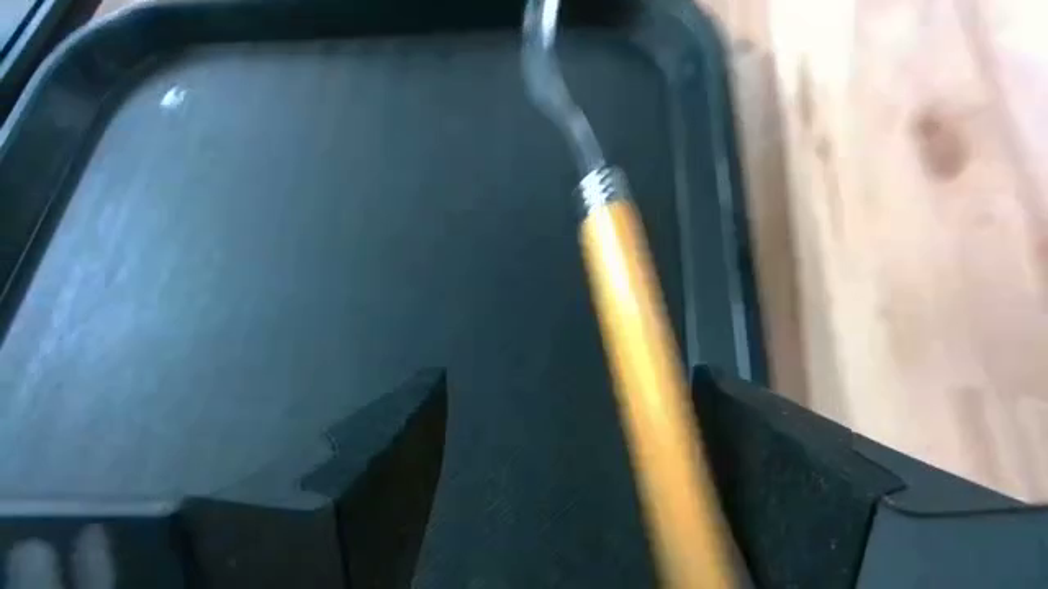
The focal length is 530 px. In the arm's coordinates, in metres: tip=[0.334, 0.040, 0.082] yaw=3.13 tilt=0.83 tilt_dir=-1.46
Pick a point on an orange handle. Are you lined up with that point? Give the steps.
Orange handle: pixel (647, 393)
Going straight down, the gripper lands at: (588, 466)
Error right in the image ≈ 0.013 m
Error up in the image ≈ -0.006 m (as if seen from straight overhead; perspective puts the point's pixel above the landing spot)
Image right, in the arm's axes = (cos(yaw), sin(yaw)) = (cos(3.13), sin(3.13)) = (-1.000, 0.012)
Image up, in the arm's axes = (-sin(yaw), cos(yaw)) = (-0.012, -1.000)
Move = error right × image right + error up × image up = 0.013 × (-1.000, 0.012) + (-0.006) × (-0.012, -1.000) = (-0.013, 0.006) m
Goal = tip + move = (0.334, 0.040) + (-0.013, 0.006) = (0.321, 0.046) m
Length of the move = √((-0.013)² + 0.006²) = 0.014 m
Lined up (within 0.02 m)? 0.014 < 0.02, so yes
